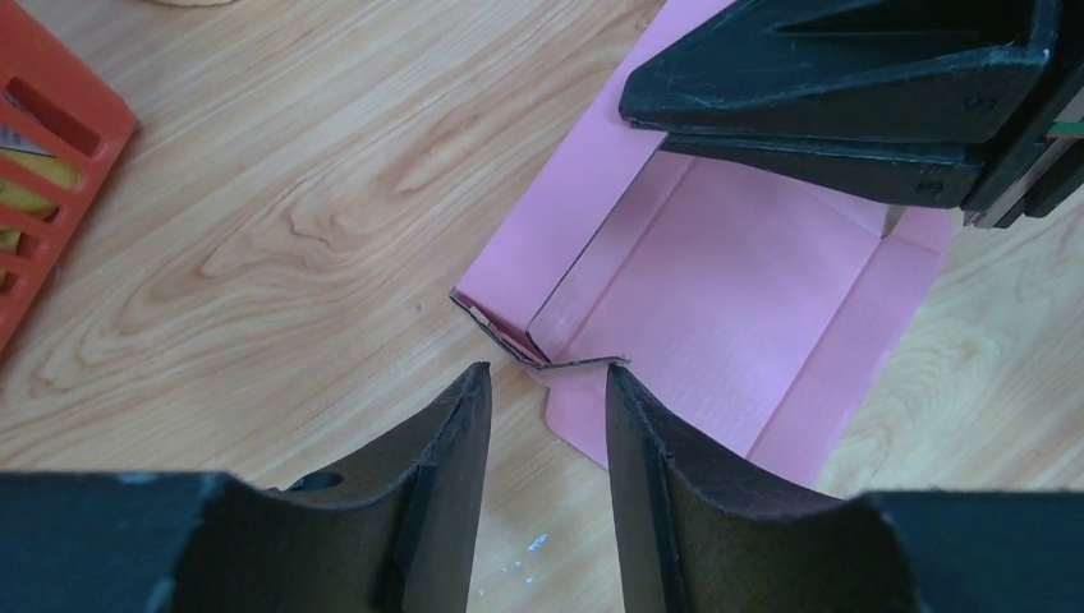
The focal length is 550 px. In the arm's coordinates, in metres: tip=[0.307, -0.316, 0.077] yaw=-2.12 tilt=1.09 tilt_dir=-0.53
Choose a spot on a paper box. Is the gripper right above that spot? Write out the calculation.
Paper box: at (710, 271)
Spot straight below the gripper: (551, 390)
Gap right in the picture: about 0.062 m
Gap up in the picture: about 0.048 m
Picture right, in the arm's axes = (cos(yaw), sin(yaw)) = (cos(-2.12), sin(-2.12)) = (-0.522, -0.853)
Picture up, in the arm's axes = (-sin(yaw), cos(yaw)) = (0.853, -0.522)
Move = gap right * picture right + gap up * picture up = 0.062 * (-0.522, -0.853) + 0.048 * (0.853, -0.522) = (0.009, -0.078) m
Goal = tip + move = (0.307, -0.316) + (0.009, -0.078) = (0.316, -0.394) m
Length of the move = sqrt(0.009^2 + (-0.078)^2) = 0.079 m
Lined up (within 0.02 m)? 0.079 >= 0.02, so no
